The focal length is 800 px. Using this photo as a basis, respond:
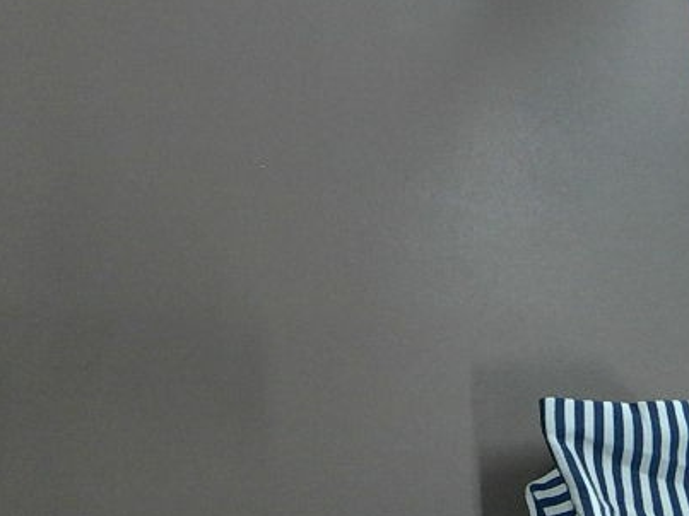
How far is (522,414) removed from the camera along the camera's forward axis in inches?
11.46

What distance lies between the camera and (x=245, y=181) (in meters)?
0.301

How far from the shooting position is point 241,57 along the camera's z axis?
318 mm

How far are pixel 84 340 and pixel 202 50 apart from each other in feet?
0.398

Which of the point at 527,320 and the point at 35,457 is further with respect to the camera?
the point at 527,320

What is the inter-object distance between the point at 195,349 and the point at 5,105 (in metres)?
0.112

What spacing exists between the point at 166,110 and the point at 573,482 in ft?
0.653

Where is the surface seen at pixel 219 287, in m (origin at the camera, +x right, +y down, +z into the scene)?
(-0.044, 0.010, 0.286)

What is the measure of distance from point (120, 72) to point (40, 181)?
0.052m

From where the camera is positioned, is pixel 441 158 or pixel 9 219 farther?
pixel 441 158

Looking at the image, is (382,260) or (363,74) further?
(363,74)

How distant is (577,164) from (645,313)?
0.224 feet

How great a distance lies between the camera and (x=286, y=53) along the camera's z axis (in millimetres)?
322

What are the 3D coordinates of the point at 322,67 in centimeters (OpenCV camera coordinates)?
(-0.9, -7.8, 32.4)

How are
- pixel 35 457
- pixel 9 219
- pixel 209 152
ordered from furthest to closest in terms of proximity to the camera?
1. pixel 209 152
2. pixel 9 219
3. pixel 35 457

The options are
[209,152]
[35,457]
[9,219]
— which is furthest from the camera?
[209,152]

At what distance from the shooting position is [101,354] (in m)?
0.271

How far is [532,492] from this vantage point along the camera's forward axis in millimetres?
277

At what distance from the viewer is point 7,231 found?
0.913 feet

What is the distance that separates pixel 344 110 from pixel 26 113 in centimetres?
11.7

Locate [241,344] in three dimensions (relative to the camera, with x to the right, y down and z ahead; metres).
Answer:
(-0.035, 0.030, 0.281)

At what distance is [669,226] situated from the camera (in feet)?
1.084

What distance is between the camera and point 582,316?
0.307 metres
